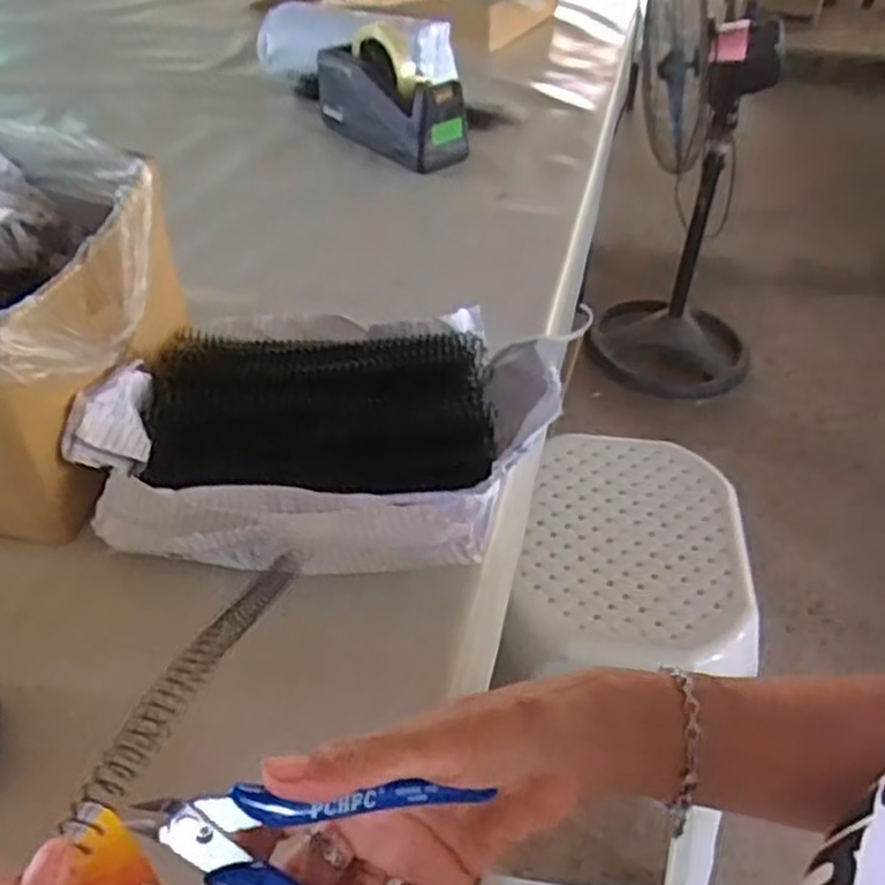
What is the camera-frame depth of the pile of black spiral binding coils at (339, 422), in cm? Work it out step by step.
Edge pixels: (141, 411), (490, 411)
Real size across the line of sight ≈ 25.0 cm
Apparent size = 490 - 141 = 349 px
Focal length ≈ 840 px
Depth = focal length × real size / apparent size = 840 × 25.0 / 349 = 60.2 cm
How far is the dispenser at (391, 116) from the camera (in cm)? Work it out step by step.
Edge pixels: (318, 91), (467, 134)
Real size across the line of sight ≈ 18.4 cm
Apparent size = √((467 - 318)² + (134 - 91)²) = 155 px
Depth = focal length × real size / apparent size = 840 × 18.4 / 155 = 99.7 cm
